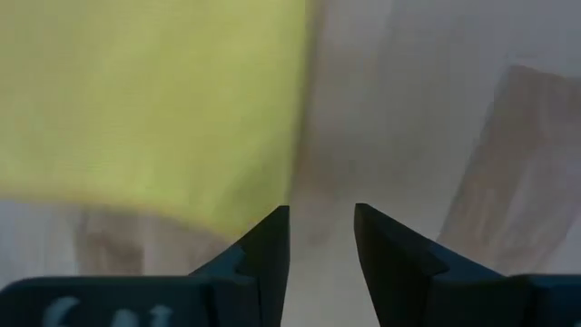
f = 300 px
Hey, is the hand aimed at the yellow towel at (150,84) to within about 0.05 m? Answer yes or no. no
How far past the fingertips, in the pointing direction, is the yellow towel? I need it in m. Number only. 0.030
